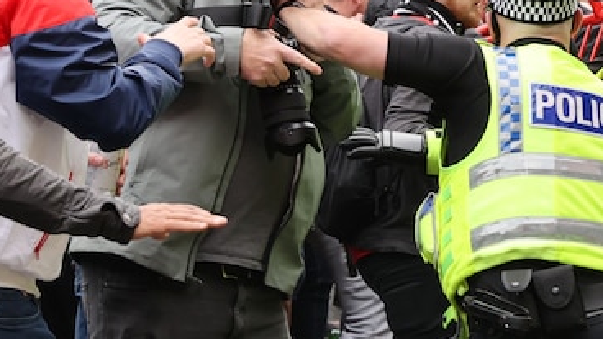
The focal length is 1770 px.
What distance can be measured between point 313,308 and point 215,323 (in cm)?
373

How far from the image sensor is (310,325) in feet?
26.7

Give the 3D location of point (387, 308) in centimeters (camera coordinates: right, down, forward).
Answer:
(29, 48, 602)

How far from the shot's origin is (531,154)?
411 cm

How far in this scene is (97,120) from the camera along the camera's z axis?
393 centimetres

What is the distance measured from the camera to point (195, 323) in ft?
14.2

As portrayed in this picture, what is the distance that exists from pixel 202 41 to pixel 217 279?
2.05ft

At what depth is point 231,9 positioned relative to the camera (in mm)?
4316

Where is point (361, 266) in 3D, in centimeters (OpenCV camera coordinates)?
(20, 33, 600)

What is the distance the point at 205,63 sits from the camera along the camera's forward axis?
13.7 feet

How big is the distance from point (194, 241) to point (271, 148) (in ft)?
1.00

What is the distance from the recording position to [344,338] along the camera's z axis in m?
7.13

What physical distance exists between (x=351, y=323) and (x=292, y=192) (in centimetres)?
270

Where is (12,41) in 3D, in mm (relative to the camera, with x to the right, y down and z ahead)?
(-650, -287, 4006)

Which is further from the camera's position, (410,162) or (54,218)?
(410,162)

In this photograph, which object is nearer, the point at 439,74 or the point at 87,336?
the point at 439,74

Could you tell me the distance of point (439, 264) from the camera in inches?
172

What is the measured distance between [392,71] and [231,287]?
0.71 m

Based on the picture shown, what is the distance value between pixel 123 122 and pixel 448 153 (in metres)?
0.82

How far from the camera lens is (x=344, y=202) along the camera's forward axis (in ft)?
19.4

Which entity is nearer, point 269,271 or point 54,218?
point 54,218
